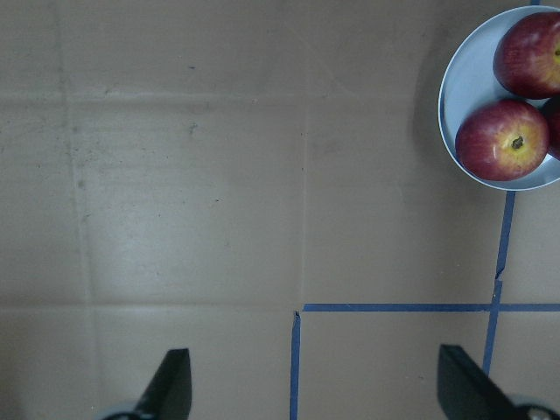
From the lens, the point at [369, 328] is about 0.489 meters away.
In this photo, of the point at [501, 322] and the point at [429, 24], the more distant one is the point at [501, 322].
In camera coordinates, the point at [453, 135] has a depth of 0.429 meters.
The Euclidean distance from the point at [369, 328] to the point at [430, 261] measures 0.108 meters.
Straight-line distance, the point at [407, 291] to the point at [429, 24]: 0.294 meters.
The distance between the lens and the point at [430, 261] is 0.471 meters.
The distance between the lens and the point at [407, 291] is 0.479 meters.
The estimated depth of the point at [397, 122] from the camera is 0.435 meters.
